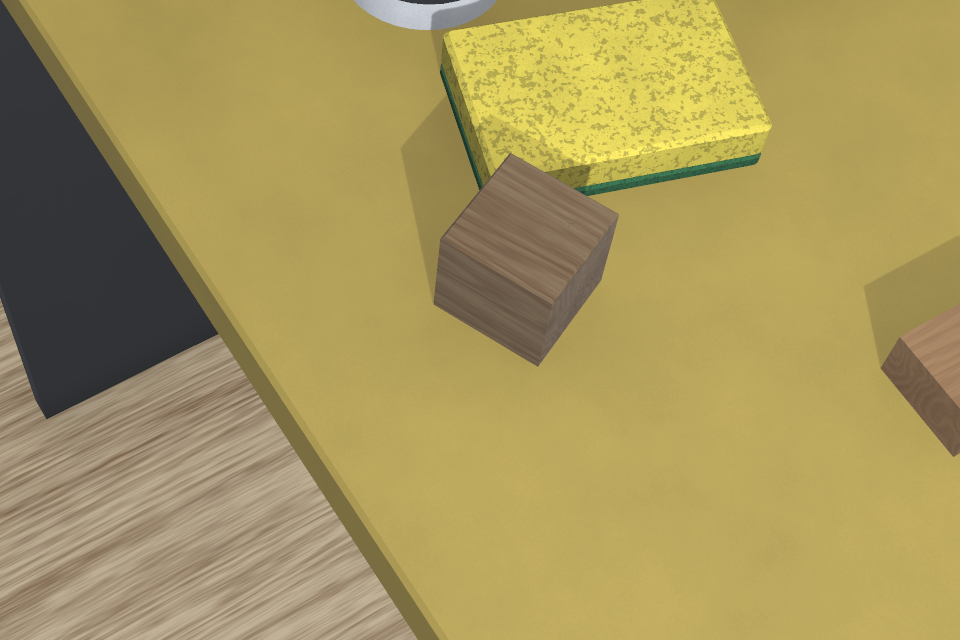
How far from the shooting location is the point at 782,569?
20.53 inches

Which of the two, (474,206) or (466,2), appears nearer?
(474,206)

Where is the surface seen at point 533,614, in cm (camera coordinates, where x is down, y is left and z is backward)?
(9.4, -1.7, -50.7)

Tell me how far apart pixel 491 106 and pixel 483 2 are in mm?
67

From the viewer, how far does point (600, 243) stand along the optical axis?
534 mm

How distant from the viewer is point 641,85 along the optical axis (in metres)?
0.59

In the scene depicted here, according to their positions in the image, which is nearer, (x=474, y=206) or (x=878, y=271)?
(x=474, y=206)

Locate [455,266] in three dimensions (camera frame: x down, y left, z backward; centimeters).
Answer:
(-1.8, 0.8, -53.3)

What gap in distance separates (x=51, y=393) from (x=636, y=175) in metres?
0.77

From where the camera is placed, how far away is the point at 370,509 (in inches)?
20.49

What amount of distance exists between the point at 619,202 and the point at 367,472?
0.14m

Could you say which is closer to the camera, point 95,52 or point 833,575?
point 833,575

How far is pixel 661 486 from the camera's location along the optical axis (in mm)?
533

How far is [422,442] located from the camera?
0.54m

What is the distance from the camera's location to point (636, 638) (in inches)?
19.89

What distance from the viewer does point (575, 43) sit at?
0.60 m

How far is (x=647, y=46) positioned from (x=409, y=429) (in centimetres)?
17.7

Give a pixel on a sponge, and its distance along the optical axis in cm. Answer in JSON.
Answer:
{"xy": [606, 94], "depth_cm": 58.7}
